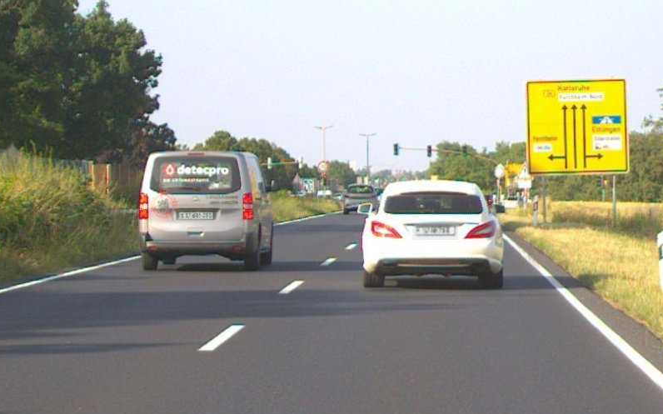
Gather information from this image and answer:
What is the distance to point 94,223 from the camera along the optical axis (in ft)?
178

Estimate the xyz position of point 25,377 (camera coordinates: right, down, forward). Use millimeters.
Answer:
(-2260, 1253, 21170)

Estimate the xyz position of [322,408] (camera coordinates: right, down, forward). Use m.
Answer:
(-0.06, 1.31, 18.78)

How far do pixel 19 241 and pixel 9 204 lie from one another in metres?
1.80

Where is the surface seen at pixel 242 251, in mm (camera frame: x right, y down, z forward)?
(-1344, 673, 43329)

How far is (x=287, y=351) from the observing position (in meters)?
24.5

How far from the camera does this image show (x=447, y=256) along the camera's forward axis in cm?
3626

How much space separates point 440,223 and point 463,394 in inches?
656

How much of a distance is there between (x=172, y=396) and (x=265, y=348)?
550cm

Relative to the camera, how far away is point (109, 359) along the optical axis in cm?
2324

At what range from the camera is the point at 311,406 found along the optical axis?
18.8 m

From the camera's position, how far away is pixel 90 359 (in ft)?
76.4

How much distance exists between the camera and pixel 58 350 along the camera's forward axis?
24.5 meters

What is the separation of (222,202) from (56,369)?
21.1 meters

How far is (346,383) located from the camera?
2052 centimetres

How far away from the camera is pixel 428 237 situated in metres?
36.2
